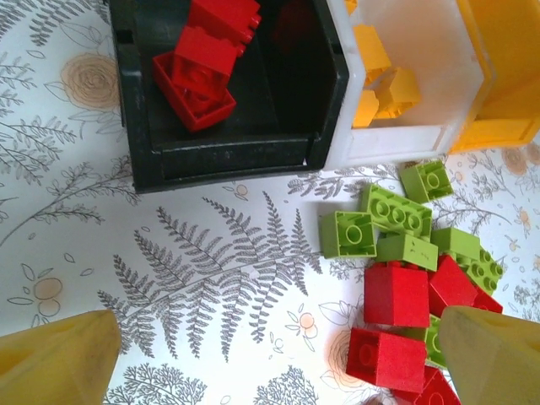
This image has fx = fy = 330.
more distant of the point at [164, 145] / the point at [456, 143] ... the point at [456, 143]
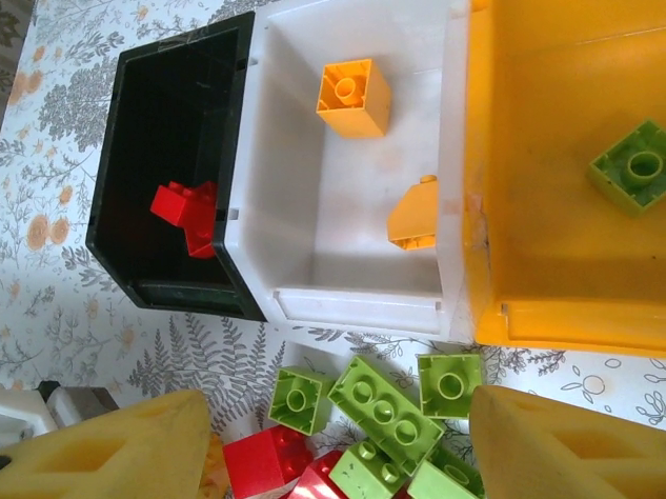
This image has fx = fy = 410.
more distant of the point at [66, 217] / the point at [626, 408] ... the point at [66, 217]
